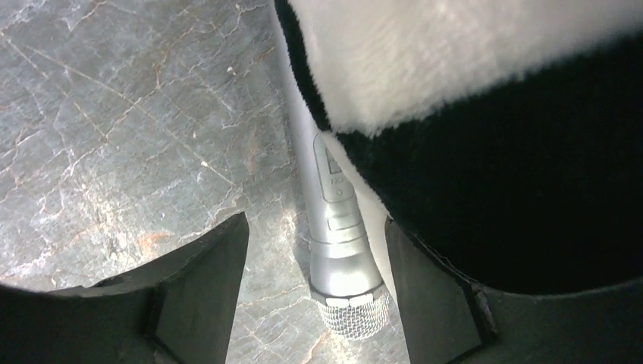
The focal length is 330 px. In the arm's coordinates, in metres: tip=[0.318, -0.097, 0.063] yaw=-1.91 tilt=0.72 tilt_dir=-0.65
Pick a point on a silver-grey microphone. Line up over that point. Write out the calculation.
Silver-grey microphone: at (349, 292)
Spot straight below the gripper: (300, 200)
Error right in the picture ≈ 0.021 m
Error up in the picture ≈ -0.047 m
Picture right, in the arm's axes = (cos(yaw), sin(yaw)) = (cos(-1.91), sin(-1.91)) = (-0.333, -0.943)
Picture up, in the arm's axes = (-sin(yaw), cos(yaw)) = (0.943, -0.333)
Move = error right × picture right + error up × picture up = 0.021 × (-0.333, -0.943) + (-0.047) × (0.943, -0.333) = (-0.051, -0.004) m
New position = tip + move = (0.318, -0.097) + (-0.051, -0.004) = (0.267, -0.101) m
Length of the move = √((-0.051)² + (-0.004)²) = 0.051 m
Lined up before the move (within 0.02 m)? 0.051 ≥ 0.02, so no
